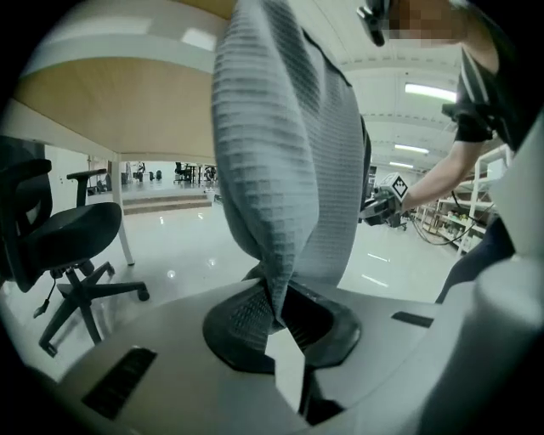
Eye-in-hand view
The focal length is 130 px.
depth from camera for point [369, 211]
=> around 32.2 cm
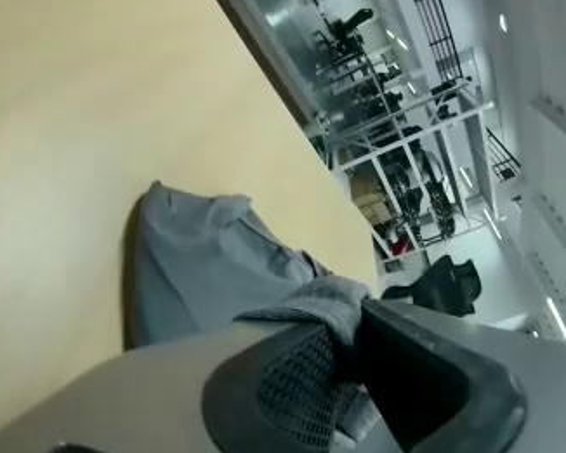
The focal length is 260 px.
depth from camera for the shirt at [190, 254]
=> around 27.5 cm
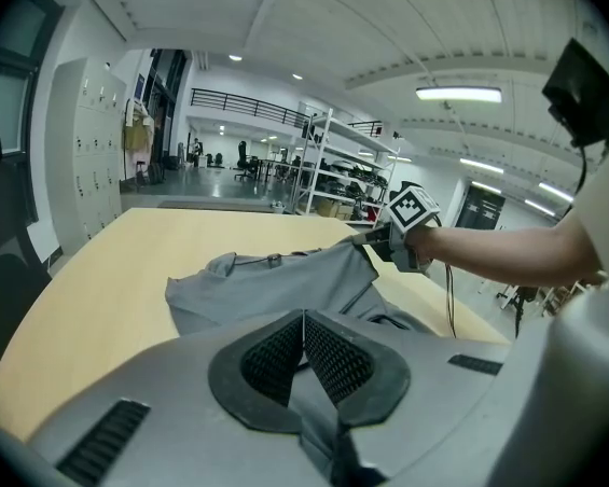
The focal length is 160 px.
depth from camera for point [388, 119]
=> around 298.5 cm
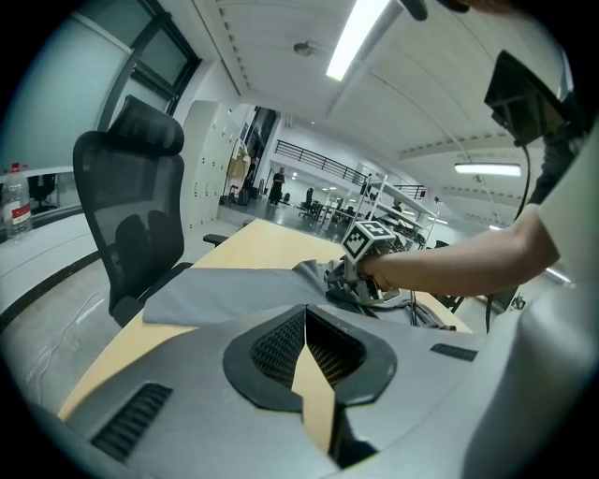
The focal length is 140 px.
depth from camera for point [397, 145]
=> around 246.5 cm
